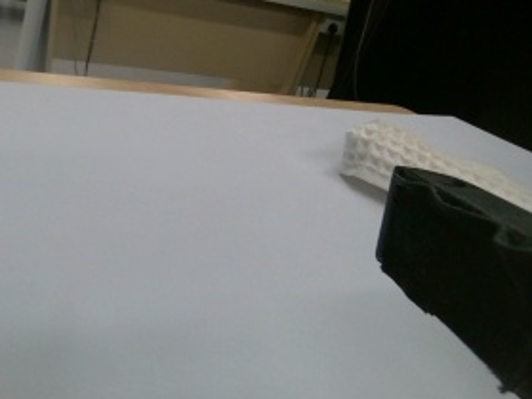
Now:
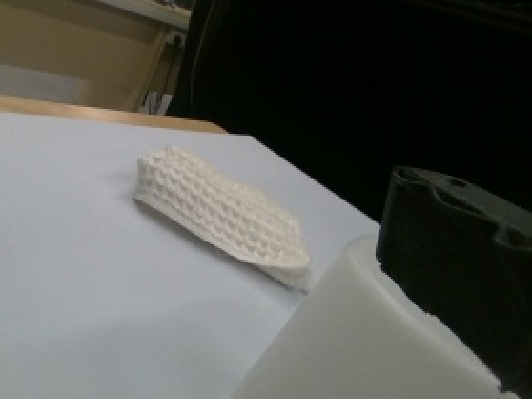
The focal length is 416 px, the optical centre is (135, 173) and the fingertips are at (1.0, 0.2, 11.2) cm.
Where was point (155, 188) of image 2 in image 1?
[370, 161]
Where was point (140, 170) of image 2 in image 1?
[348, 144]
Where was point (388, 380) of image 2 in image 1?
out of view
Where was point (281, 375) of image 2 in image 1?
out of view
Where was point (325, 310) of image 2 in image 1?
out of view
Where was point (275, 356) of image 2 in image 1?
out of view
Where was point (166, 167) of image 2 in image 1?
[382, 139]
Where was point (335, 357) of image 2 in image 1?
out of view
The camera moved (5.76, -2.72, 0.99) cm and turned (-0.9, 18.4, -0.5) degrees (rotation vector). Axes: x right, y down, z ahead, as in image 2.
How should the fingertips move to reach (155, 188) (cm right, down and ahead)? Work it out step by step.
In image 1: (370, 161)
Lens distortion: small
With the camera's turn undone = (370, 161) rotated by (0.9, -18.4, 0.5) degrees = (217, 157)
Disparity in x = 217 − 155 = 62 px
Pixels from centre = 217 − 135 = 82 px
Depth = (focal length × move right − pixels from centre × move ahead) / disparity = (416 × 5.76 − 82 × 0.99) / 62 = (2396.16 − 81.18) / 62 = 2314.98 / 62 = 37.3 cm
Right of the camera = (x − centre x) × depth / focal length = (155 − 135) × 37.3 / 416 = 1.8 cm
Down from the camera = (y − centre y) × depth / focal length = (188 − 173) × 37.3 / 416 = 1.3 cm
From the fingertips = (right, down, depth) − fingertips = (1.8, 1.3, 37.3) − (1.0, 0.2, 11.2) = (0.8, 1.1, 26.1) cm
Between the fingers? no
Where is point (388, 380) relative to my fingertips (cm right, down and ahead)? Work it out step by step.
In image 1: out of view, so can't triangulate
Depth ≈ 14.3 cm
Right of the camera = (x − centre x) × depth / focal length = (388 − 135) × 14.3 / 416 = 8.7 cm
Down from the camera = (y − centre y) × depth / focal length = (380 − 173) × 14.3 / 416 = 7.1 cm
From the fingertips = (right, down, depth) − fingertips = (8.7, 7.1, 14.3) − (1.0, 0.2, 11.2) = (7.7, 6.9, 3.1) cm
Between the fingers? no
